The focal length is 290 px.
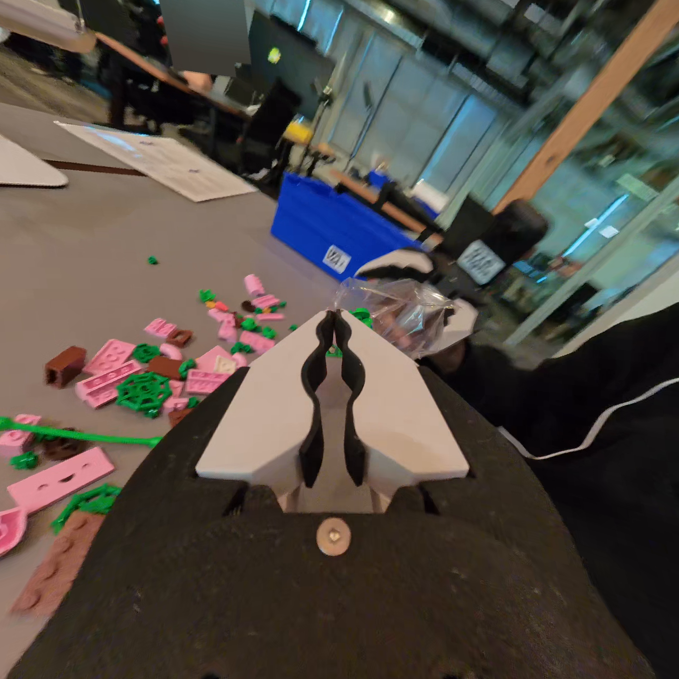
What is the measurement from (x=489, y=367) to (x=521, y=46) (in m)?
5.531

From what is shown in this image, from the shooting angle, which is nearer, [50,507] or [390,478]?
[390,478]

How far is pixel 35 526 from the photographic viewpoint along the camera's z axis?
4.70 inches

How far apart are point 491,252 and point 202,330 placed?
0.288 meters

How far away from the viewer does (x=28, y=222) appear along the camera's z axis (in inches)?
9.80

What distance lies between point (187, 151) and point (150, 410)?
0.723 meters

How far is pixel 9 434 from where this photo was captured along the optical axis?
5.07 inches

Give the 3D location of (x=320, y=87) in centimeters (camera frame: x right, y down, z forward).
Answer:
(-20.6, -282.9, 324.9)

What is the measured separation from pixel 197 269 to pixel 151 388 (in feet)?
0.605

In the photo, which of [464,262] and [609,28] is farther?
[609,28]

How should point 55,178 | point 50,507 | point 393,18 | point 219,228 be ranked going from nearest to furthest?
point 50,507 → point 55,178 → point 219,228 → point 393,18

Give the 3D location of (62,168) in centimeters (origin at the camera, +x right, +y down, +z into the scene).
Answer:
(-32.8, -20.3, 34.3)

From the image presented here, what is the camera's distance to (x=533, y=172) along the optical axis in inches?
91.60

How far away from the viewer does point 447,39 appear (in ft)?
15.766

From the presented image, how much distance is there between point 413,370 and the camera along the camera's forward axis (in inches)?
3.71

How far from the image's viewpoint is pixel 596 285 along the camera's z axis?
13.316 feet

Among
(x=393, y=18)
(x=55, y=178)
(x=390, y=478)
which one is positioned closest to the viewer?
(x=390, y=478)

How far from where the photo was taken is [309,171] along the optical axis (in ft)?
15.686

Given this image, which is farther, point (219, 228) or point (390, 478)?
point (219, 228)

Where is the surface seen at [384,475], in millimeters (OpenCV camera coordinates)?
(11, 33, 69)

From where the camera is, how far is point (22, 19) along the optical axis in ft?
0.735

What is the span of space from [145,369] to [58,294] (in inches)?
3.57
